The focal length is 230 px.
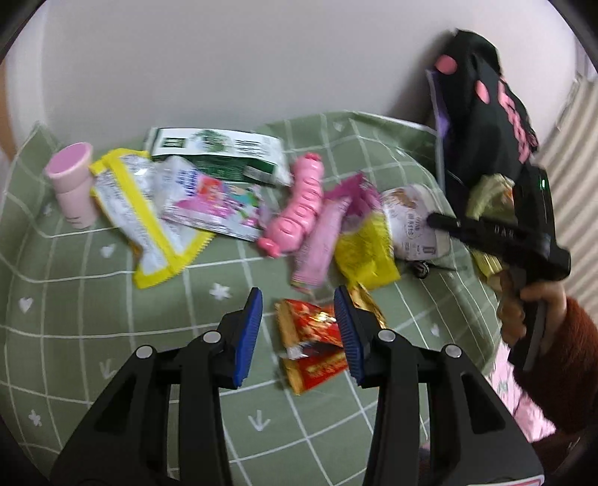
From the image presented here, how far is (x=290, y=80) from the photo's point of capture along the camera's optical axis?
0.238 meters

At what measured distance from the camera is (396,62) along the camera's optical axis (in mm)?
246

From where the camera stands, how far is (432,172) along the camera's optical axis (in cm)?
34.5

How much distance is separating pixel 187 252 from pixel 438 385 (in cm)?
18.4

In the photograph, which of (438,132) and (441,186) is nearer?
(438,132)

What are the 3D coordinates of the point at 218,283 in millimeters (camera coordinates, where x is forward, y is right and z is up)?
(171, -60, -34)

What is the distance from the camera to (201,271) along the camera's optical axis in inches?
6.76

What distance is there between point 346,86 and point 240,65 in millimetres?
152

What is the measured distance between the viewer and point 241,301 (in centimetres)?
16.9

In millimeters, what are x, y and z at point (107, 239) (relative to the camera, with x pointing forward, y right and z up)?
(154, -167, 0)

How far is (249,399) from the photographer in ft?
0.411

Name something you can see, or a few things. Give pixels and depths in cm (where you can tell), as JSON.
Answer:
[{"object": "yellow-edged clear packet", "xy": [149, 221]}, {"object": "crumpled yellow wrapper", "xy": [368, 254], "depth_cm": 19.9}, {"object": "pink plastic toy", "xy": [299, 206], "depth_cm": 21.6}, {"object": "pale pink wrapper", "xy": [320, 246], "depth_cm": 20.5}, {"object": "green checked cloth", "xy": [111, 306], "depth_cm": 12.6}, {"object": "pink cup", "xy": [73, 183]}]

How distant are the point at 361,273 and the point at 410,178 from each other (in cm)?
18.3

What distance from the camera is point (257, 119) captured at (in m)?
0.268

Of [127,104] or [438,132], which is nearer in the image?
[127,104]

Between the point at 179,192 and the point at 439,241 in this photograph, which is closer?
the point at 179,192

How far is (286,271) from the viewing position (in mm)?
198
